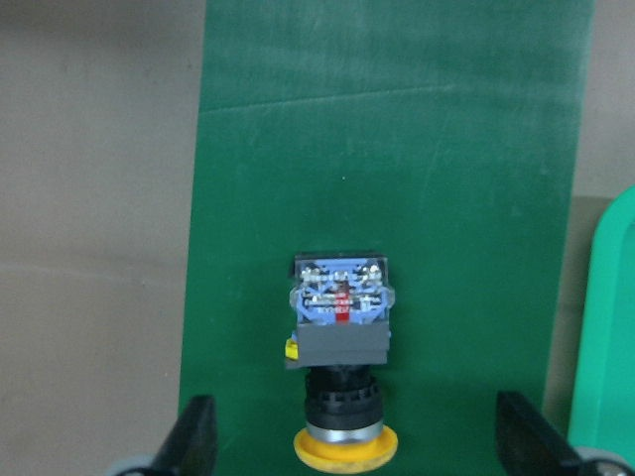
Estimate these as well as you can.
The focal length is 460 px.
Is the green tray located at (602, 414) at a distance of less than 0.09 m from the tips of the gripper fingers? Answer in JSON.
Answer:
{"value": false}
